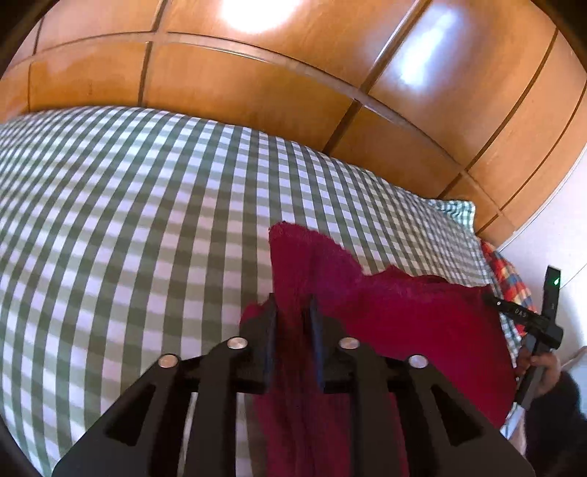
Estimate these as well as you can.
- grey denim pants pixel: not in the image
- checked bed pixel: (146,219)
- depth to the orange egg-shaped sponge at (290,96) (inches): not in the image
